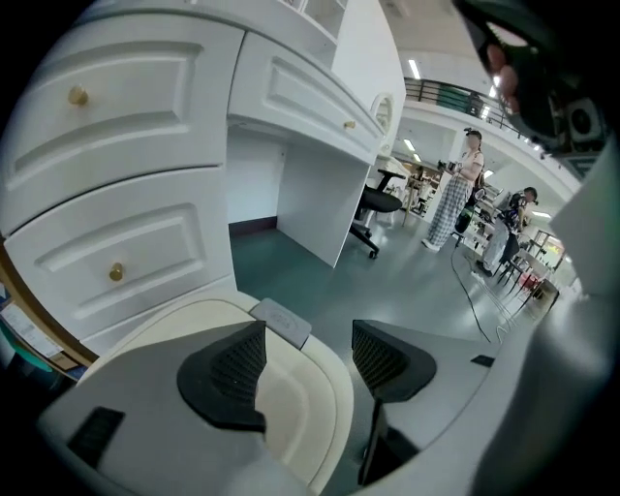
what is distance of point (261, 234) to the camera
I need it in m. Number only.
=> 1.093
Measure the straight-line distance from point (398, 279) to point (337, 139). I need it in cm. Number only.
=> 93.8
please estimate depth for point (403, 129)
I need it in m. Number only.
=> 3.537
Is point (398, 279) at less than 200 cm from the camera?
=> Yep
